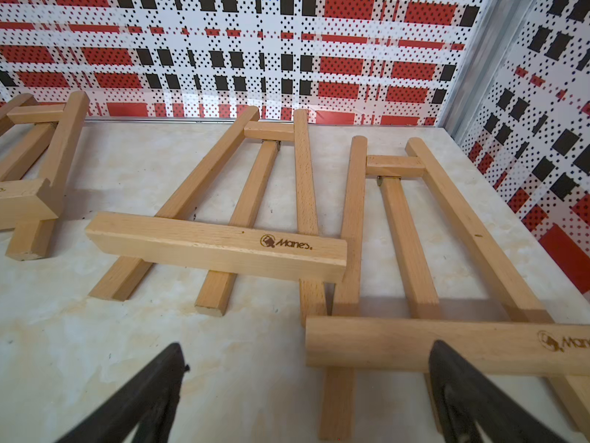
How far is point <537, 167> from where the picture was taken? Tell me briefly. 11.8 inches, roughly.
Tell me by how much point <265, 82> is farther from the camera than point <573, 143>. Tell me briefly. Approximately 6.1 inches.
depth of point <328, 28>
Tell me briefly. Point <328, 28> sits about 14.2 inches away.
